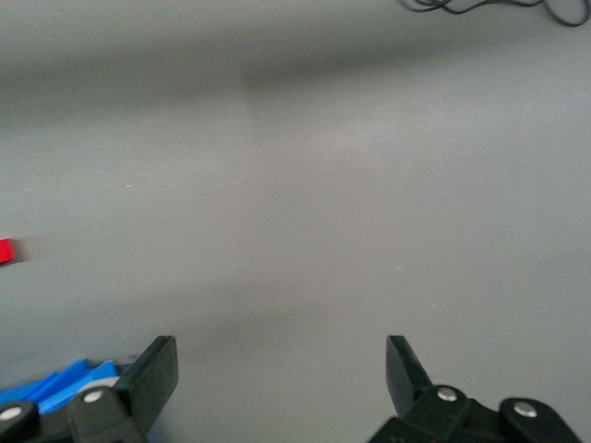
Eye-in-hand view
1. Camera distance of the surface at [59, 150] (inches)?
around 22.4 in
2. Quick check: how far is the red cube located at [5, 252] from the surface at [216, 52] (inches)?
around 18.8 in
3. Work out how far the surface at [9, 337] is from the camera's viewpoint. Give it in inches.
around 24.0 in
